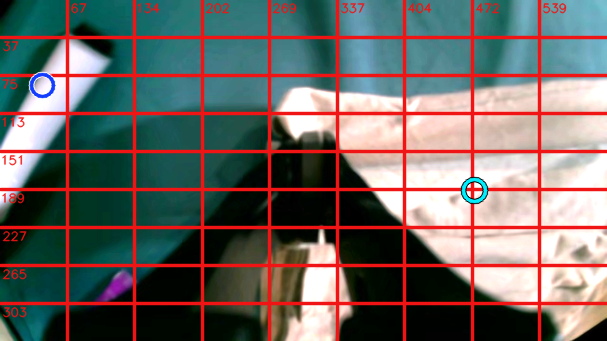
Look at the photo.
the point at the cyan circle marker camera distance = 6.9 inches
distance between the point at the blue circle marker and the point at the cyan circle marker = 9.7 inches
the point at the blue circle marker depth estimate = 4.5 inches
